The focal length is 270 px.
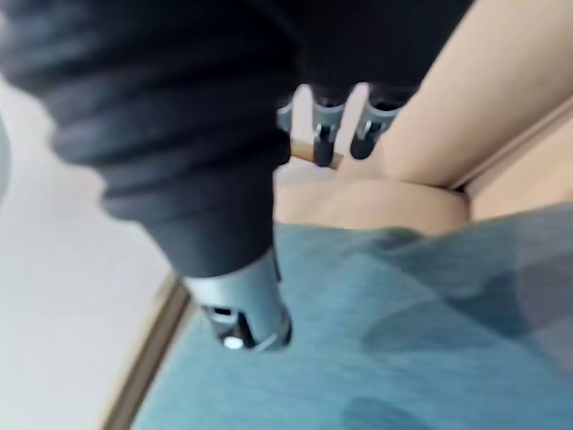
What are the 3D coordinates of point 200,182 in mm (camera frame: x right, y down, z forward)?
(-17, -9, 58)

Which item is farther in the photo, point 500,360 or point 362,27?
point 500,360

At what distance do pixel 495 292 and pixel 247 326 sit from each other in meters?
0.18

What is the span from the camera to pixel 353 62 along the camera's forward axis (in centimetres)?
7.5

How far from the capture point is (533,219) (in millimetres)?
209

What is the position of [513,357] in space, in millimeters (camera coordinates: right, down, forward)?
(134, 76, 152)

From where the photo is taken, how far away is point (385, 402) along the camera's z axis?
0.537ft

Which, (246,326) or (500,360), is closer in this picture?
(246,326)

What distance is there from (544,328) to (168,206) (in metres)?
0.21

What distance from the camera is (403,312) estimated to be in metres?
0.19

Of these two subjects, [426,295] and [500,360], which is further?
[426,295]

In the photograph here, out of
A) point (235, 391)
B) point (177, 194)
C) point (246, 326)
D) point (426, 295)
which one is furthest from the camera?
point (426, 295)

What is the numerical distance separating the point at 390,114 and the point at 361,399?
16.9 cm

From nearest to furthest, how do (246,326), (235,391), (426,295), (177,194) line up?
(177,194) → (246,326) → (235,391) → (426,295)

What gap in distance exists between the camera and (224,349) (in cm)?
16.8

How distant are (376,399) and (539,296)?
0.12m

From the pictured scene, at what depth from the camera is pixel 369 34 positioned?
0.220ft

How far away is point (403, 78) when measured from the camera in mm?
84

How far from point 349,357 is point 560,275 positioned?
137 millimetres

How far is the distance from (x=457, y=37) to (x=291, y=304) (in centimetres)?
29.4

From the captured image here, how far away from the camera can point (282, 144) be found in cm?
6.5

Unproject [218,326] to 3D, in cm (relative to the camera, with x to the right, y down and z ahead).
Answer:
(-1.8, 3.1, 8.2)

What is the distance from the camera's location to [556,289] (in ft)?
0.51
